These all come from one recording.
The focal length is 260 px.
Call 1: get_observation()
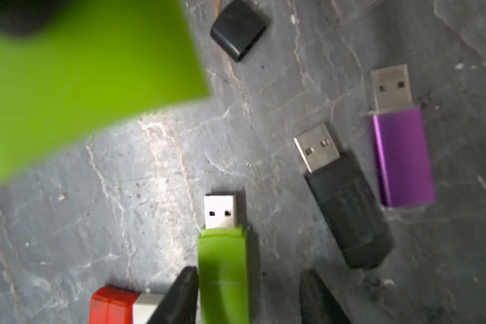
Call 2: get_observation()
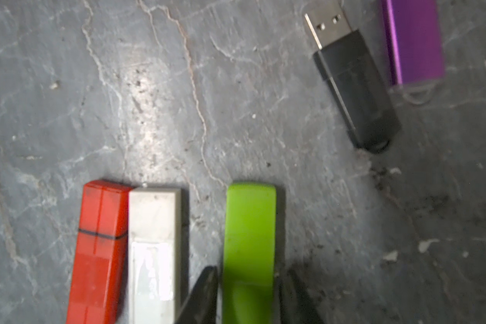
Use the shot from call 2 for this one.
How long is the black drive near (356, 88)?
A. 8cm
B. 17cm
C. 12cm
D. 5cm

D

